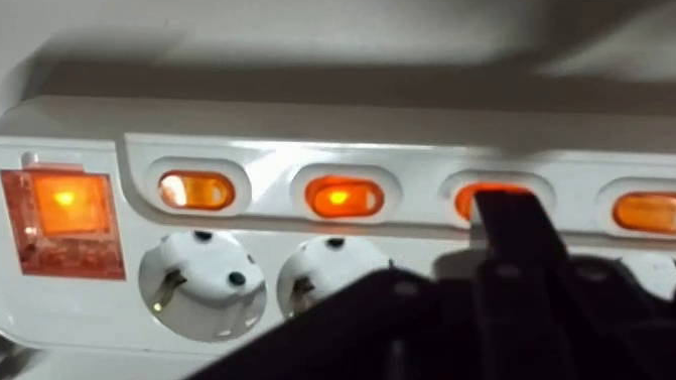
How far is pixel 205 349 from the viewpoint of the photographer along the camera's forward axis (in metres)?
0.235

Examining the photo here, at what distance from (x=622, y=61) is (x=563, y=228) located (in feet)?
0.182

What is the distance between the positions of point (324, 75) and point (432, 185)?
5.5 cm

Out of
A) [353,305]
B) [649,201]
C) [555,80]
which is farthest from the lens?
[555,80]

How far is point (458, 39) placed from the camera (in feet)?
0.718

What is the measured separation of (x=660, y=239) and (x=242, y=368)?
0.140 m

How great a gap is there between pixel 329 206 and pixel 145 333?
0.248ft

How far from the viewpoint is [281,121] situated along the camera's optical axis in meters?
0.213

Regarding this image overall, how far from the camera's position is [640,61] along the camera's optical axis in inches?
8.41

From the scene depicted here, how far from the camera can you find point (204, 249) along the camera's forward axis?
23.0 cm

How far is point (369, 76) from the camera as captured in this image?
0.228 metres

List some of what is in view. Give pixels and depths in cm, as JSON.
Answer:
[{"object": "strip", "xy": [66, 313], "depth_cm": 23.4}]

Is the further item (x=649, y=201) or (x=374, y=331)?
(x=649, y=201)

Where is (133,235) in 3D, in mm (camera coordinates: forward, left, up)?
(217, 59, -13)

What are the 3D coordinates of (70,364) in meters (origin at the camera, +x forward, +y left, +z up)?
(0.295, 0.103, -0.067)

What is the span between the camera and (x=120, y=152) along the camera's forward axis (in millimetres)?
207

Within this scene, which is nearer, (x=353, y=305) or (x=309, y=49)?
(x=353, y=305)

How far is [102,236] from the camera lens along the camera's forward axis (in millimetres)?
220
